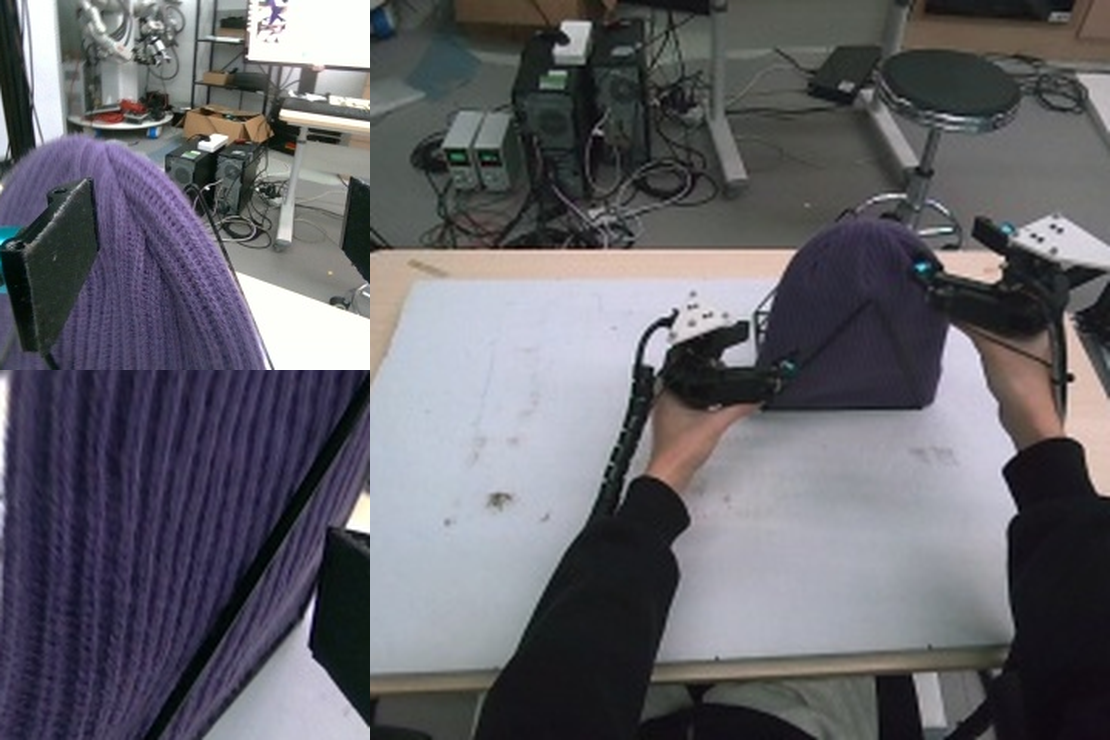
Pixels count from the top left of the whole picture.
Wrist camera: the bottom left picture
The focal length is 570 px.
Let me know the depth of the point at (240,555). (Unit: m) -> 0.130 m.
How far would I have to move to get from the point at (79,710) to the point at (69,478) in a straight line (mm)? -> roughly 45 mm
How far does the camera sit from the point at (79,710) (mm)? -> About 106 mm from the camera.
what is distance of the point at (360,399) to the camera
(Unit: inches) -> That's 5.3 in.
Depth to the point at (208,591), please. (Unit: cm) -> Depth: 12.7 cm.
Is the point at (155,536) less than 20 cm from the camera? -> yes
